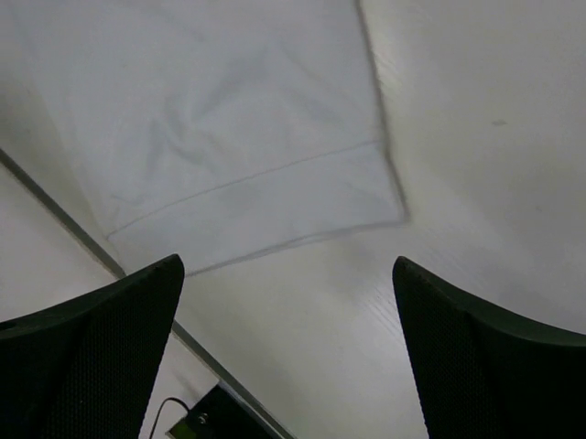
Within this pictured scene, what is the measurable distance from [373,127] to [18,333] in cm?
24.3

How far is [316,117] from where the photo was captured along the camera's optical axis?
0.913ft

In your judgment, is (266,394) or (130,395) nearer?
(130,395)

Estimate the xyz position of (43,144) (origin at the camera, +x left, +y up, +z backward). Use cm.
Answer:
(27.3, 7.7, -37.6)

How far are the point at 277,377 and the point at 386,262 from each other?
17.0 centimetres

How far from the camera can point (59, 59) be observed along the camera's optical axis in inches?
13.41

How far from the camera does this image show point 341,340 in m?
0.327

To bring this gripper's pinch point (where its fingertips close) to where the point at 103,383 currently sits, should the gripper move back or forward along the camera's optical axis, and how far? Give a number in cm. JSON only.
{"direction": "back", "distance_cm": 5.9}

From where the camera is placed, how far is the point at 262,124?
0.293 m

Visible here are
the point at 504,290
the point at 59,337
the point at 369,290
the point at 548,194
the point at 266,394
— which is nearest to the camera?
the point at 59,337

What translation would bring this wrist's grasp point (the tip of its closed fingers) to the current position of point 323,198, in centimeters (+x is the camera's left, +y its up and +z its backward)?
(-2.4, 3.5, -14.6)

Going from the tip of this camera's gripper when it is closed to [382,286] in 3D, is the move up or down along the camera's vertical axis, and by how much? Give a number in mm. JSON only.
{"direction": "down", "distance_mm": 39}

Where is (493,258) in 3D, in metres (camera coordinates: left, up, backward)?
(-0.144, -0.031, -0.267)

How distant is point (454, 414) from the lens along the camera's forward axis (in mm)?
89

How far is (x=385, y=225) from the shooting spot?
0.286 meters

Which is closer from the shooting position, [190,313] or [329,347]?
[329,347]

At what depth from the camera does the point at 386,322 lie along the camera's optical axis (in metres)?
0.308

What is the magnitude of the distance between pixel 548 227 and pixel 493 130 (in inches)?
3.10

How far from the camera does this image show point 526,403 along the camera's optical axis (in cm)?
6.2

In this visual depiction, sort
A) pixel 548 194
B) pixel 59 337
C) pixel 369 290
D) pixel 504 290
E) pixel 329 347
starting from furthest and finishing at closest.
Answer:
pixel 329 347 > pixel 369 290 > pixel 504 290 > pixel 548 194 > pixel 59 337

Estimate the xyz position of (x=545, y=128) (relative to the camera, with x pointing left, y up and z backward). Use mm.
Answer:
(-162, 59, -235)

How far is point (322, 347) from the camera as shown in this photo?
0.335 metres

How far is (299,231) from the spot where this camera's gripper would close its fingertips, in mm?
161

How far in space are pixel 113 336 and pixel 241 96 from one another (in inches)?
9.31

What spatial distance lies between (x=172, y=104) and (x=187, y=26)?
64 mm

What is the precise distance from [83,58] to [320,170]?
24.9 centimetres

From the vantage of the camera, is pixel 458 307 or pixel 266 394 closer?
pixel 458 307
